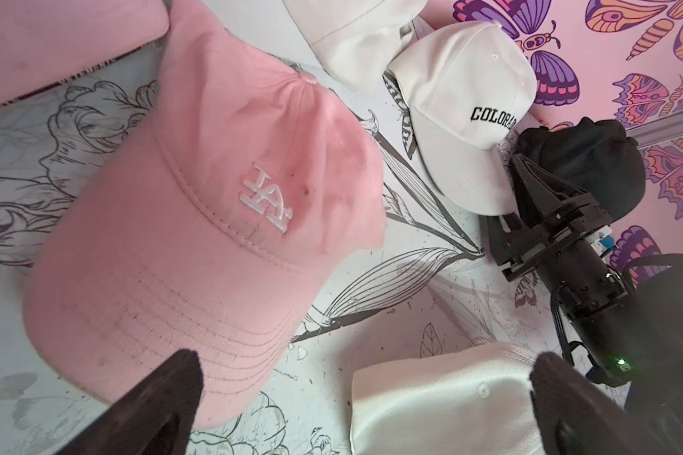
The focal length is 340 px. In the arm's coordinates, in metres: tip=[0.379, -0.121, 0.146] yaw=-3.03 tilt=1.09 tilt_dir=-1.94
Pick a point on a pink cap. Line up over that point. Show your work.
Pink cap: pixel (196, 245)
Where the gripper would land: (230, 361)
Gap right in the picture ≈ -0.028 m
Gap up in the picture ≈ 0.046 m
Picture right, in the arm's axes = (cos(yaw), sin(yaw)) = (cos(-3.03), sin(-3.03)) = (-0.994, -0.111)
Picture up, in the arm's axes = (-sin(yaw), cos(yaw)) = (0.111, -0.994)
Move = gap right × picture right + gap up × picture up = -0.028 × (-0.994, -0.111) + 0.046 × (0.111, -0.994) = (0.033, -0.043) m
New position = tip + move = (0.379, -0.121) + (0.033, -0.043) = (0.412, -0.164) m
Length of the move = √(0.033² + (-0.043)²) = 0.054 m
Lined up already (within 0.02 m)? 0.054 ≥ 0.02, so no
